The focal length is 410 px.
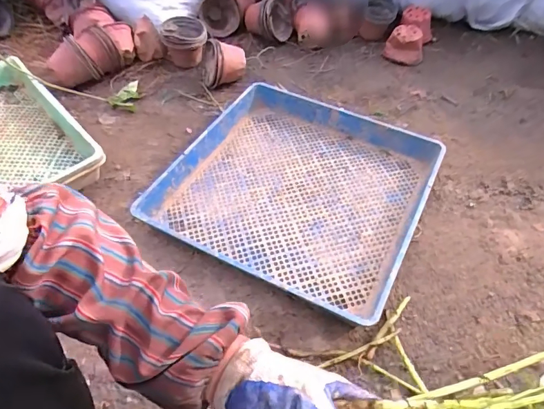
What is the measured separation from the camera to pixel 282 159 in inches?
31.32

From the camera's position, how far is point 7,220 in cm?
28.0

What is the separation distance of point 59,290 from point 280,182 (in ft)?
1.619

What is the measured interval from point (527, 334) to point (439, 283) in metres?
0.132

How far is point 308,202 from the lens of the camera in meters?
0.735

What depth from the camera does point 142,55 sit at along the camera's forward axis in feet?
3.285

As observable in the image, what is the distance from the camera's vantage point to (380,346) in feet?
1.860

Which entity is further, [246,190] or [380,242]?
[246,190]

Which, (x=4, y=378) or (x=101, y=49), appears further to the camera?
(x=101, y=49)

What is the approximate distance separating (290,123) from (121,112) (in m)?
0.377

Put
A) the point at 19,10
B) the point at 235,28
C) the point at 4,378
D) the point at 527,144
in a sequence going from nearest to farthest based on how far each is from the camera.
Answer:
1. the point at 4,378
2. the point at 527,144
3. the point at 235,28
4. the point at 19,10

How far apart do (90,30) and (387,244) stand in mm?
811

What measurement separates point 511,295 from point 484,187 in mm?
214

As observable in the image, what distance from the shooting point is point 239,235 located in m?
0.690

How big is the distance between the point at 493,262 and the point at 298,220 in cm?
32.0

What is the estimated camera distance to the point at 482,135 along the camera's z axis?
85.3 centimetres

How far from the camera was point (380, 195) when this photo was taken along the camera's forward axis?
29.12 inches

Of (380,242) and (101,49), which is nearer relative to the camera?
(380,242)

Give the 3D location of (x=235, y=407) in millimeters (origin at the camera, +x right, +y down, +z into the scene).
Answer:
(-29, 158, 321)

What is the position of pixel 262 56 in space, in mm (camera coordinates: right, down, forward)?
(-22, -355, 994)

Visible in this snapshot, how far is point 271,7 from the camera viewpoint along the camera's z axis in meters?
1.009

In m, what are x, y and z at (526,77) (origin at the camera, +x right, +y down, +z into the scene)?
(0.613, -0.307, 0.994)

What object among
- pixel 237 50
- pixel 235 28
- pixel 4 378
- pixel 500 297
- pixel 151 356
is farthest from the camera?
pixel 235 28
